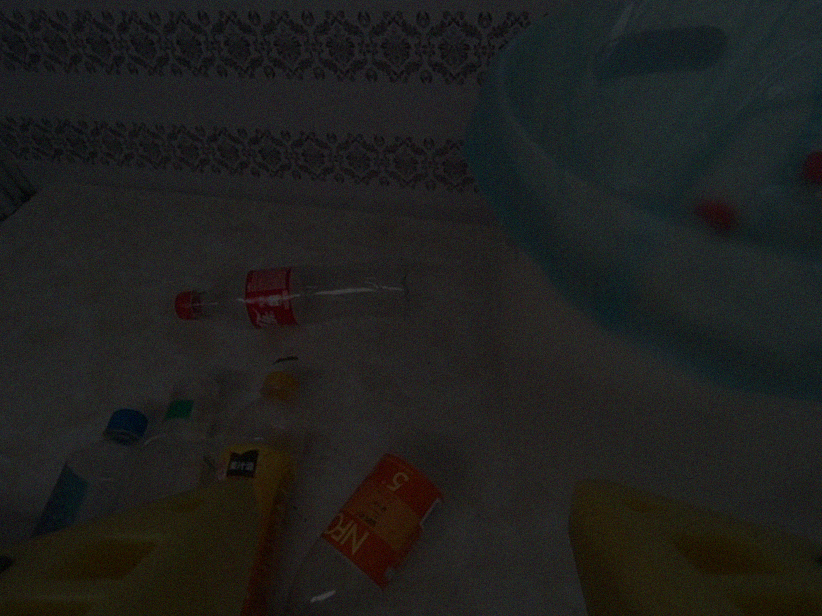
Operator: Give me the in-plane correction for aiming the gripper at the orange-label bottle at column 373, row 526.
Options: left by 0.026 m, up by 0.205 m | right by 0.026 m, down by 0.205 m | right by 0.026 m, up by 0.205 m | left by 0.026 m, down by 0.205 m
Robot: left by 0.026 m, down by 0.205 m
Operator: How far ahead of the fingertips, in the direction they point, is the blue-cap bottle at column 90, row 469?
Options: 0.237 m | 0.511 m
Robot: 0.237 m
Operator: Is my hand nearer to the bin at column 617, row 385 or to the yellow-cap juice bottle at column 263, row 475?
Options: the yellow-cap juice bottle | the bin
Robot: the bin
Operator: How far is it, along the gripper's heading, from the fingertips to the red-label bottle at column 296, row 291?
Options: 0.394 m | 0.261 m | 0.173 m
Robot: 0.394 m
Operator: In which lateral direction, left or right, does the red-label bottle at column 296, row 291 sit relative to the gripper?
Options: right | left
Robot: left
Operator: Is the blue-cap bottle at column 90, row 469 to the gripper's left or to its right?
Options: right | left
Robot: left
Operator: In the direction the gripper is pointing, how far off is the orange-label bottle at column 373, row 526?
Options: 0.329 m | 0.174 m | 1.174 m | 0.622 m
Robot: 0.174 m
